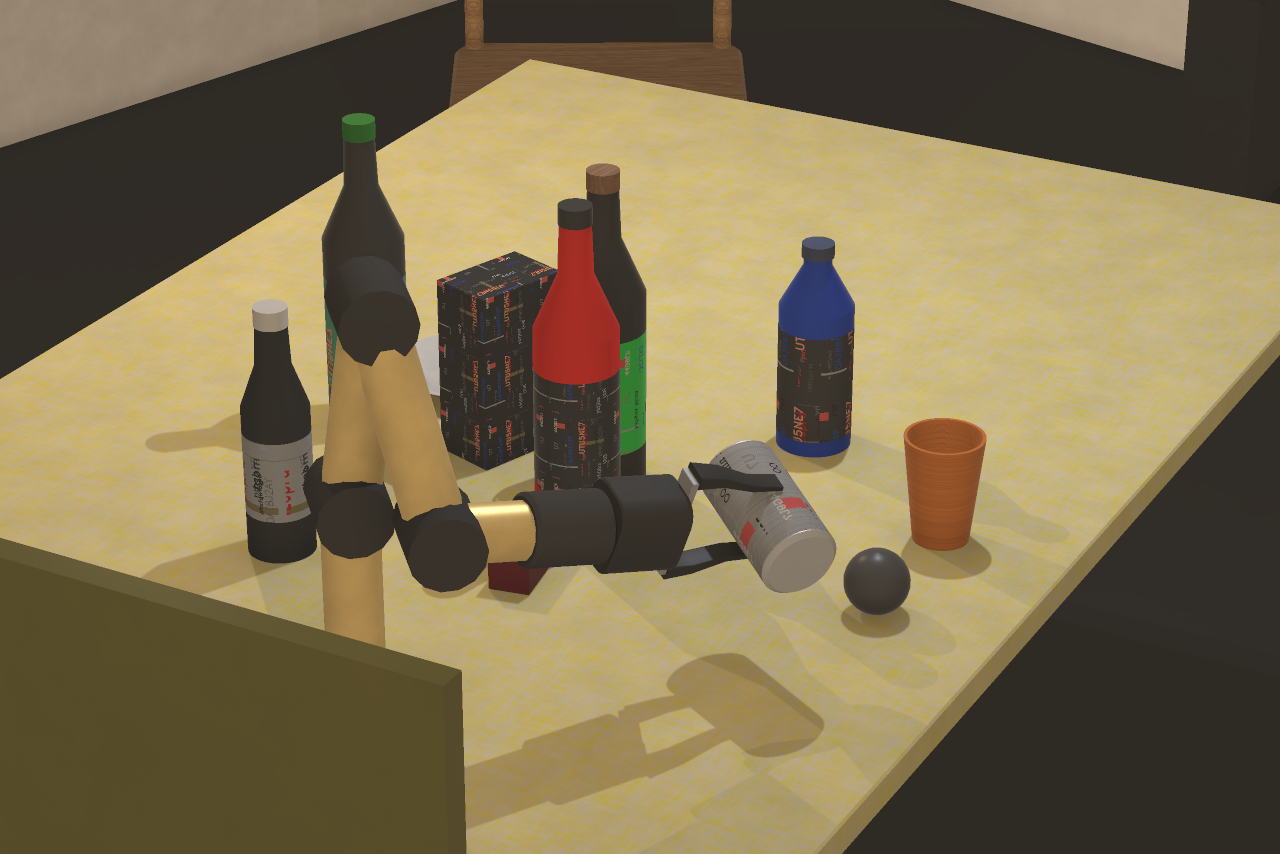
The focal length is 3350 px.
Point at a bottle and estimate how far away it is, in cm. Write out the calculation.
Location: (815, 357)
Endpoints: (813, 457), (818, 236)
Size in the image = √((818 − 813)² + (457 − 236)²) = 221 px
True size ≈ 20.8 cm
Distance from the camera = focal length × true size ÷ size in the image = 3350 × 20.8 ÷ 221 = 315.3 cm
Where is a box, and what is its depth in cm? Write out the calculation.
Location: (489, 357)
Endpoints: (472, 463), (499, 257)
Size in the image = √((499 − 472)² + (463 − 257)²) = 208 px
True size ≈ 19.0 cm
Distance from the camera = focal length × true size ÷ size in the image = 3350 × 19.0 ÷ 208 = 306.0 cm
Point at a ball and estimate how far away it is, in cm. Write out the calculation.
Location: (877, 581)
Endpoints: (853, 557), (900, 604)
Size in the image = √((900 − 853)² + (604 − 557)²) = 66 px
True size ≈ 5.6 cm
Distance from the camera = focal length × true size ÷ size in the image = 3350 × 5.6 ÷ 66 = 284.2 cm
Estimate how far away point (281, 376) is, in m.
2.835
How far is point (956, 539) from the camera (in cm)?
291.7
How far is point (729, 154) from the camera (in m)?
3.751
